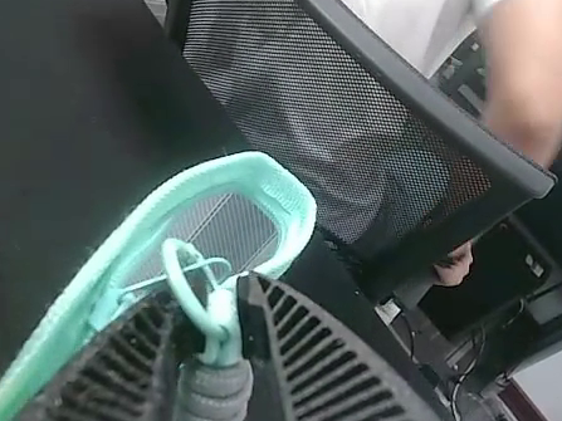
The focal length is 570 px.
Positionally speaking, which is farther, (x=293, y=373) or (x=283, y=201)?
(x=283, y=201)

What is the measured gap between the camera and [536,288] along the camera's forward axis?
1.636m

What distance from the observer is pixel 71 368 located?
3.74 inches

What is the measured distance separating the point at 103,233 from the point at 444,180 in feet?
1.017

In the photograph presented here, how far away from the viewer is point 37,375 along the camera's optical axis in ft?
0.437

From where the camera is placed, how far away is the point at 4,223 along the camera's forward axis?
36.8 centimetres

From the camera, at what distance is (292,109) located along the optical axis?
23.56 inches

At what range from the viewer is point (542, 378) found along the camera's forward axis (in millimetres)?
1714

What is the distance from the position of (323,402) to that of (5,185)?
0.359 metres

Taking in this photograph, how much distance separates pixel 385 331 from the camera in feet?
1.671

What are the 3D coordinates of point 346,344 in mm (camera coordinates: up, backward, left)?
(-24, -104, -12)

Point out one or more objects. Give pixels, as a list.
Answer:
- black mesh chair (374, 156)

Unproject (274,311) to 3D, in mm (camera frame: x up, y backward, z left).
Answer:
(-21, -117, 1)

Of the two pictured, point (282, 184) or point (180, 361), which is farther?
point (282, 184)

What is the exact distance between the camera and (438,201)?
1.827 ft

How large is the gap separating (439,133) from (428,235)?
0.481ft

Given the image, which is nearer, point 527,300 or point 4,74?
point 4,74
